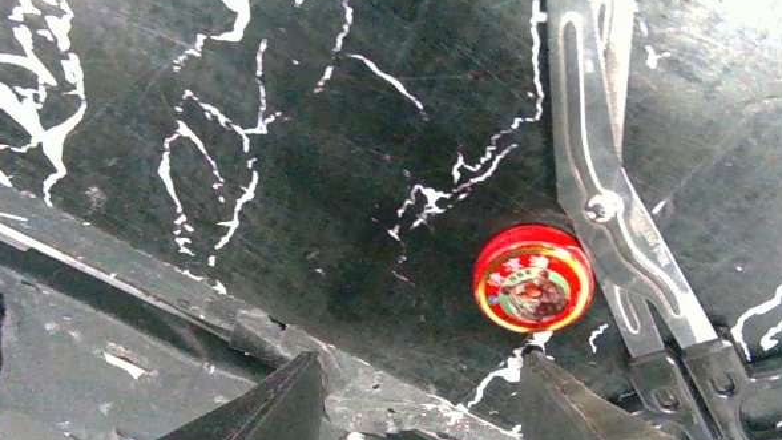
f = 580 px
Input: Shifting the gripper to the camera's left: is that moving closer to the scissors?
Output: no
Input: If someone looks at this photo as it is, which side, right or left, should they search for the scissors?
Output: right
